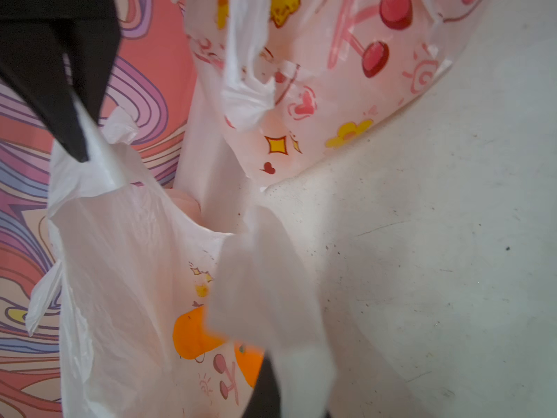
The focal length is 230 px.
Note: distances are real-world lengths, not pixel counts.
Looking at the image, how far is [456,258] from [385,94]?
12.0 cm

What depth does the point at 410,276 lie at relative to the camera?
0.583 ft

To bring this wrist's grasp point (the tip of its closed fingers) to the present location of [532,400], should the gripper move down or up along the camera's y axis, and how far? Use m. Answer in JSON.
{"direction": "down", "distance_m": 0.050}

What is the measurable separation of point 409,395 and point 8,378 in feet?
2.519

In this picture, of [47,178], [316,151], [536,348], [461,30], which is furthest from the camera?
[47,178]

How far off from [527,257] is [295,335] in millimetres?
152

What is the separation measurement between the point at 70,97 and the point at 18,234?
1.785 ft

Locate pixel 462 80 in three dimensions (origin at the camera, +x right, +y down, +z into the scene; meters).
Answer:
(0.136, -0.089, 0.169)

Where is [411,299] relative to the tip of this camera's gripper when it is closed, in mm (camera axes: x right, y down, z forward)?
(99, 15, 79)

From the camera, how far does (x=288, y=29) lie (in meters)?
0.154

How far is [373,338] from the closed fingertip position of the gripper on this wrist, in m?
0.133

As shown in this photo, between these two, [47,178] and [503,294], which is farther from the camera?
[47,178]

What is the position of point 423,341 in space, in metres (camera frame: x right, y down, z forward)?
(0.104, 0.089, 0.166)

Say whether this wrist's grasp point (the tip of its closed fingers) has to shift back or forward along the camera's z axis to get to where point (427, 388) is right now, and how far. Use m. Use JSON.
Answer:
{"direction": "forward", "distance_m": 0.065}

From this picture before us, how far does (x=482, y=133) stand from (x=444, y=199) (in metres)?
0.047

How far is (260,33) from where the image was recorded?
12.3 cm

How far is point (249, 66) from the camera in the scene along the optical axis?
12.5 centimetres

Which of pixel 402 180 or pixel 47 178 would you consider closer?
pixel 402 180

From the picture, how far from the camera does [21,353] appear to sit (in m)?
0.510

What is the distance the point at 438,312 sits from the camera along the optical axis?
0.532 ft

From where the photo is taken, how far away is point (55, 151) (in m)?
0.159

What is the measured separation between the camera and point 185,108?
604 millimetres

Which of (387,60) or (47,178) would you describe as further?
(47,178)

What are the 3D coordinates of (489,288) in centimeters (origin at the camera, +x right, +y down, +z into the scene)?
(13.4, 4.8, 14.6)

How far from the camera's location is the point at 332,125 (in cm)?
18.9

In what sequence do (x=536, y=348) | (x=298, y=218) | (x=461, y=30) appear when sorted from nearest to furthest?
1. (x=536, y=348)
2. (x=461, y=30)
3. (x=298, y=218)

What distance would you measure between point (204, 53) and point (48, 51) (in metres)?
0.099
